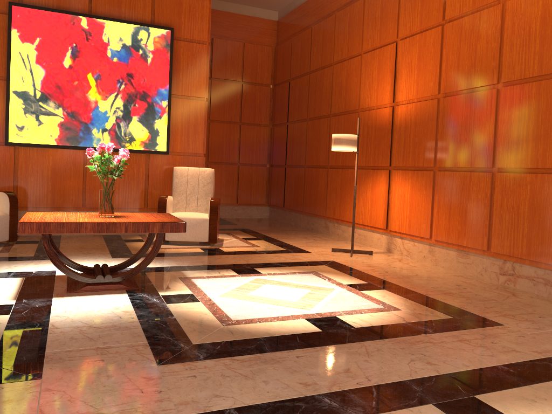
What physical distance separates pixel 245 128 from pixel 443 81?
4870 mm

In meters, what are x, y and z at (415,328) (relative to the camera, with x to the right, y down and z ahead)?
(0.89, 0.90, 3.05)

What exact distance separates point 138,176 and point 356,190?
295 centimetres

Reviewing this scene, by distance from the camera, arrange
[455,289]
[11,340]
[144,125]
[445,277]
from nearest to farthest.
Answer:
1. [11,340]
2. [455,289]
3. [445,277]
4. [144,125]

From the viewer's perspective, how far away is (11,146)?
5927mm

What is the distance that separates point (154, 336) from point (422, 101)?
4131mm

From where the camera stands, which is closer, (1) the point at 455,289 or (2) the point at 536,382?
(2) the point at 536,382

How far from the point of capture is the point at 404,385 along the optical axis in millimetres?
2205

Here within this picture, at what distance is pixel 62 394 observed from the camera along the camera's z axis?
1973mm

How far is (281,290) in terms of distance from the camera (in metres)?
3.86

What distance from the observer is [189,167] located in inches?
250

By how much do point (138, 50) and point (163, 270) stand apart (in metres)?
3.37

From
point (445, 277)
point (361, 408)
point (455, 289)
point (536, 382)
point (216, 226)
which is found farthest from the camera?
point (216, 226)

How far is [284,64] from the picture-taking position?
9.12 metres

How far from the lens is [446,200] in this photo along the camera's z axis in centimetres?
510

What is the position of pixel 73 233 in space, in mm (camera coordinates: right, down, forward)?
(-1447, 323, 3406)

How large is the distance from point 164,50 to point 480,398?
5.77 meters

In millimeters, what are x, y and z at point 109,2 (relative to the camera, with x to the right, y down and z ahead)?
(-2196, -2434, 6287)

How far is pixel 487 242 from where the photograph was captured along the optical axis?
4.59 m

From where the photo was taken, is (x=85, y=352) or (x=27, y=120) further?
(x=27, y=120)

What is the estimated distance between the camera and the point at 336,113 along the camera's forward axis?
24.0 ft

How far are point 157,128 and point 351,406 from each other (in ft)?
17.2

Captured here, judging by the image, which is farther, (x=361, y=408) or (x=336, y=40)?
(x=336, y=40)
